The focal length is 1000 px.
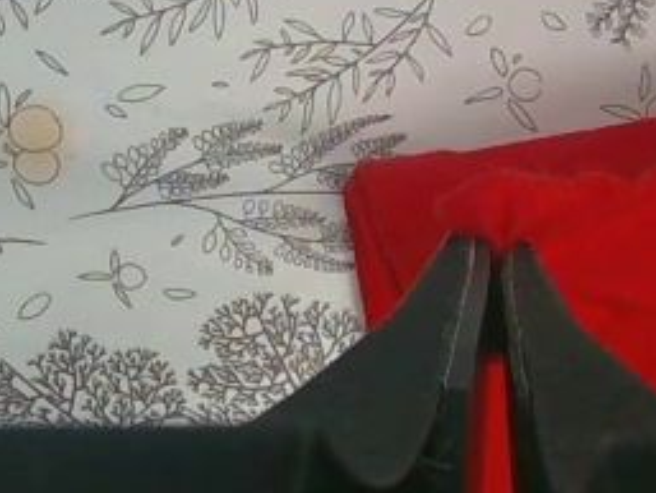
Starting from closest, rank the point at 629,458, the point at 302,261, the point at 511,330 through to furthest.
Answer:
the point at 629,458
the point at 511,330
the point at 302,261

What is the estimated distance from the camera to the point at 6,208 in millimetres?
219

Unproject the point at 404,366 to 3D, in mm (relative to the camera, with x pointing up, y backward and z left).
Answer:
(-11, -95, -7)

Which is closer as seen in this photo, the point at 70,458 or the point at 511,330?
the point at 70,458

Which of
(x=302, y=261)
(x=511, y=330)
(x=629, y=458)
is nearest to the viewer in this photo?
(x=629, y=458)

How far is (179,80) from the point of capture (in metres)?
0.217

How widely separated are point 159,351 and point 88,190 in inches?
1.52

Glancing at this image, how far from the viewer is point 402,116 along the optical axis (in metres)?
0.225

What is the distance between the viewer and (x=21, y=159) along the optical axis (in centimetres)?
21.7

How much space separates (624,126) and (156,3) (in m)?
0.110

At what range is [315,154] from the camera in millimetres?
225

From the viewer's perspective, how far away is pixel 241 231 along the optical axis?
0.227 meters

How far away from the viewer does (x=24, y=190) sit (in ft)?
0.716

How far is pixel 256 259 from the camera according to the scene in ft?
0.751

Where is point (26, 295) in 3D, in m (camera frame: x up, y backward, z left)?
(-0.009, -0.224, 0.062)

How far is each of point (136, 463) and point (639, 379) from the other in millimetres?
64

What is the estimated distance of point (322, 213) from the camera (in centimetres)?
22.8

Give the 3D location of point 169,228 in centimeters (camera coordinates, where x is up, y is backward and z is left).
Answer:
(0.4, -22.4, 3.3)

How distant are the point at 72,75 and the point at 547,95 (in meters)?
0.104

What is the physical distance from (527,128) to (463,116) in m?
0.016

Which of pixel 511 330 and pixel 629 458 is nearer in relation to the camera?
pixel 629 458

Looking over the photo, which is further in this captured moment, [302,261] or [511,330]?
[302,261]

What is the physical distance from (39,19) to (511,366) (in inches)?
5.81
